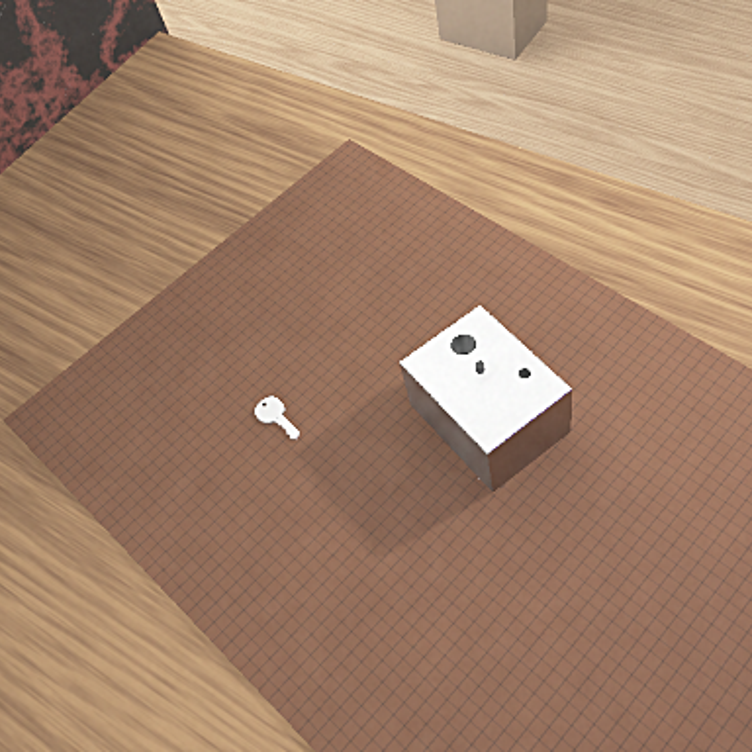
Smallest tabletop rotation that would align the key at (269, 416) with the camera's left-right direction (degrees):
49
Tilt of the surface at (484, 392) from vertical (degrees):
90
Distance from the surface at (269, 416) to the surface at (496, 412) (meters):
0.20
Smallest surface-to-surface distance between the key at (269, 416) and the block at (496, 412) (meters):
0.09
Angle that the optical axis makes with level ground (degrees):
55
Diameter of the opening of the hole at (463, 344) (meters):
0.02
